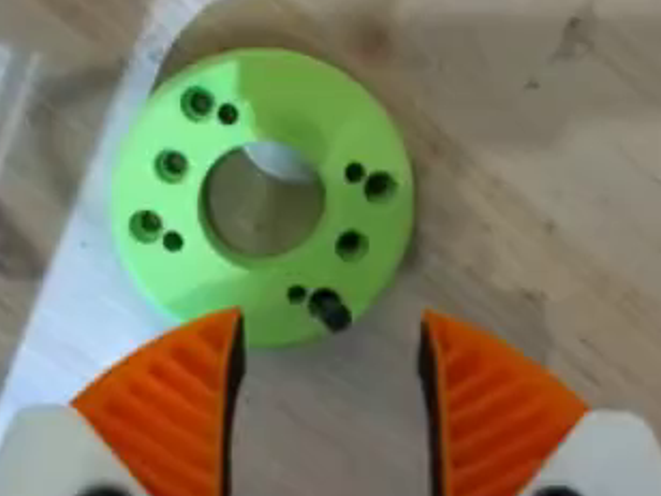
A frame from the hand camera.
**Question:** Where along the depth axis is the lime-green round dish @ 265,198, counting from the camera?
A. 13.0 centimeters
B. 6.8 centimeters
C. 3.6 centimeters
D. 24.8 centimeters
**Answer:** D

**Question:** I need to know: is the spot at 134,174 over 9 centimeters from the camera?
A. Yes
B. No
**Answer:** A

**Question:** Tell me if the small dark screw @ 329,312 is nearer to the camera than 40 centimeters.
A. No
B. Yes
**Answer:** B

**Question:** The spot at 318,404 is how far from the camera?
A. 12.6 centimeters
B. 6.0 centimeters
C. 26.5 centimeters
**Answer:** C

